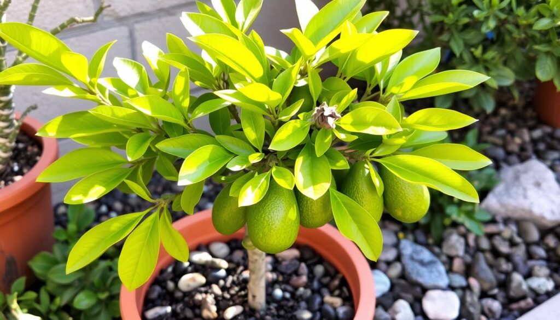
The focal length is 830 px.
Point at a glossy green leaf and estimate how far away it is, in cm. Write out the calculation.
Pixel: (430, 175)
Edge pixels: (376, 159), (477, 193)
Span in pixels = √((477 − 376)² + (193 − 159)²) = 107 px
True span ≈ 13.6 cm
Depth = focal length × true span / span in pixels = 830 × 13.6 / 107 = 105.5 cm
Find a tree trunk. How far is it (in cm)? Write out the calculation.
Pixel: (256, 277)
Edge pixels: (248, 236), (258, 309)
Span in pixels = √((258 − 248)² + (309 − 236)²) = 74 px
True span ≈ 12.1 cm
Depth = focal length × true span / span in pixels = 830 × 12.1 / 74 = 135.7 cm
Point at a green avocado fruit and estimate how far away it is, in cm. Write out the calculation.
Pixel: (274, 220)
Edge pixels: (267, 252), (281, 186)
Span in pixels = √((281 − 267)² + (252 − 186)²) = 67 px
True span ≈ 8.7 cm
Depth = focal length × true span / span in pixels = 830 × 8.7 / 67 = 107.8 cm
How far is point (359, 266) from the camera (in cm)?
141.1
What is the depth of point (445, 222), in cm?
183.0
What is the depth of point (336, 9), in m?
1.081
